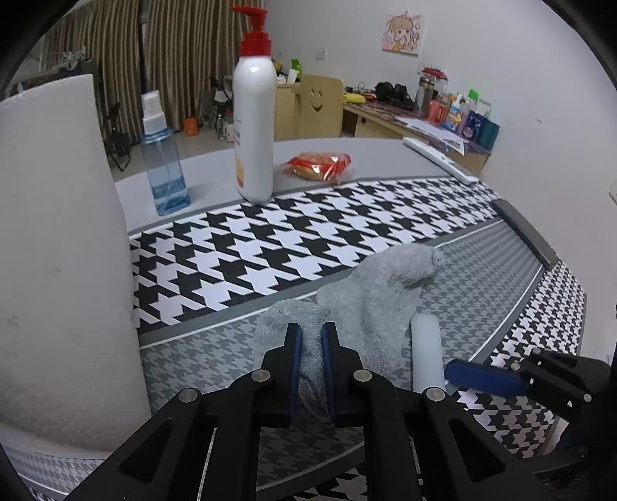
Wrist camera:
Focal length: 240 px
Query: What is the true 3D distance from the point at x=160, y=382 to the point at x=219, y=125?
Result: Around 117.9 in, point to point.
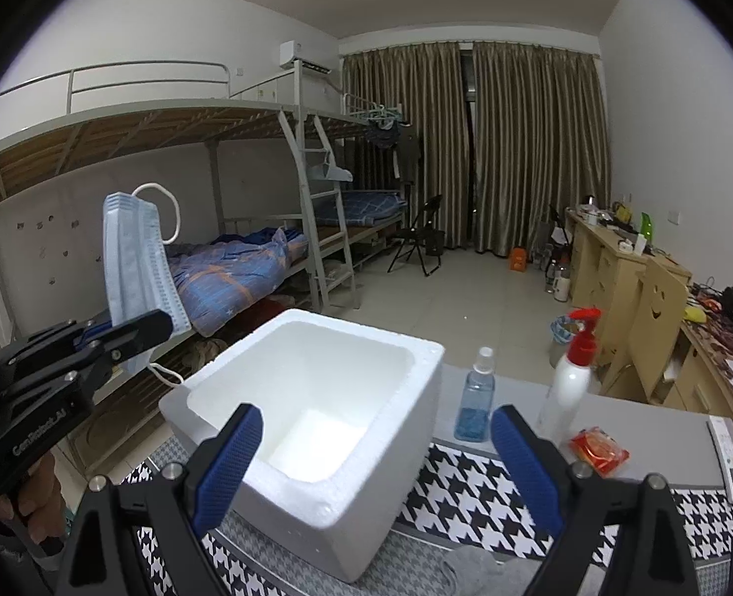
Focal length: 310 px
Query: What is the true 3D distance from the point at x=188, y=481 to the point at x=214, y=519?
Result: Around 0.6 in, point to point.
